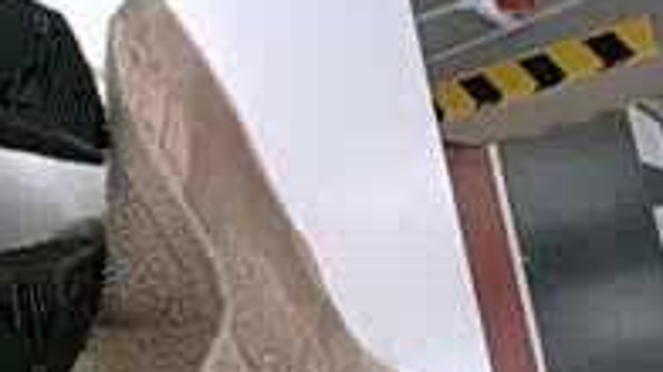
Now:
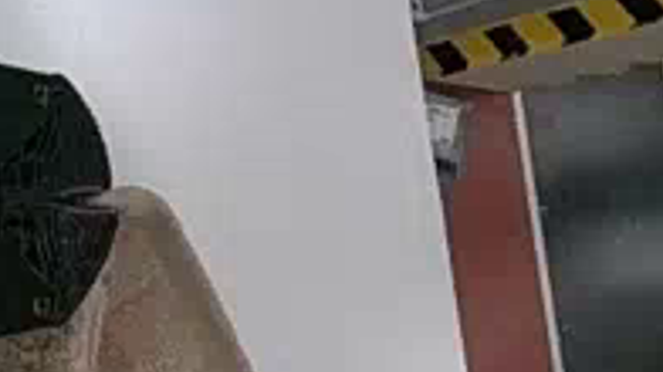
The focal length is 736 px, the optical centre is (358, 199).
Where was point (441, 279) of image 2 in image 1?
[453, 239]
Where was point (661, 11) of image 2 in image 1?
[627, 52]
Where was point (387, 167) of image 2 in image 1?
[396, 124]
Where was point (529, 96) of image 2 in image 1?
[504, 148]
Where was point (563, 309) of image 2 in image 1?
[552, 360]
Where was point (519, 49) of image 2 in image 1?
[492, 96]
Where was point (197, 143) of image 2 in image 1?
[225, 65]
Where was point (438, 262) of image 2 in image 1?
[449, 223]
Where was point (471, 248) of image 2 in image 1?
hidden
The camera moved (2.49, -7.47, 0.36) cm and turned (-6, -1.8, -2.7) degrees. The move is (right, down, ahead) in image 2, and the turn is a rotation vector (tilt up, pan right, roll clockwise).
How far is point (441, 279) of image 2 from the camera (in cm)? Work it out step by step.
Match in image 1: (453, 239)
Lens distortion: small
Corrected for the turn = (453, 239) rotated by (6, 1.8, 2.7) degrees = (476, 167)
Parallax in y = 167 − 279 = -112 px
Pixels from centre = 167 − 199 = -32 px
Depth = (focal length × move down − pixels from centre × move ahead) / parallax = (736 × (-7.47) − (-32) × 0.36) / (-112) = (-5497.92 − (-11.52)) / (-112) = -5486.4 / (-112) = 49.0 cm
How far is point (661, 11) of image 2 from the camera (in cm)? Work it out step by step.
Match in image 1: (627, 52)
Lens distortion: small
Corrected for the turn = (627, 52) rotated by (6, 1.8, 2.7) degrees = (670, -18)
Parallax in y = -18 − 11 = -29 px
Pixels from centre = -18 − 199 = -217 px
Depth = (focal length × move down − pixels from centre × move ahead) / parallax = (736 × (-7.47) − (-217) × 0.36) / (-29) = (-5497.92 − (-78.12)) / (-29) = -5419.8 / (-29) = 186.9 cm
